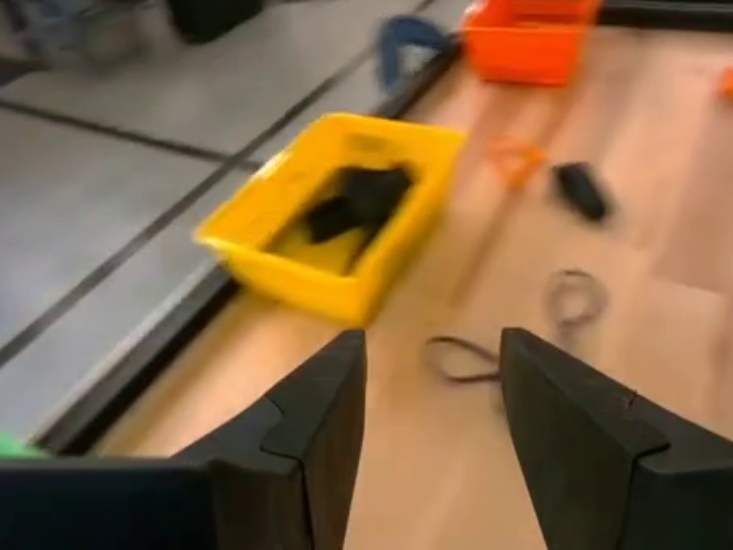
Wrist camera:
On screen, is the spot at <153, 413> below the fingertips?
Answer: Yes
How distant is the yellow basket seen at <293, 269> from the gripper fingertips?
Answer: About 182mm
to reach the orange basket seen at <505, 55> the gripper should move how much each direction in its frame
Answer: Right by 95mm, up by 71mm, forward by 431mm
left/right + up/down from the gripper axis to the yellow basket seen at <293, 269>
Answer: Left by 63mm, down by 43mm
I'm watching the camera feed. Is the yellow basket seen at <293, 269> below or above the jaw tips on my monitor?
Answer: Above
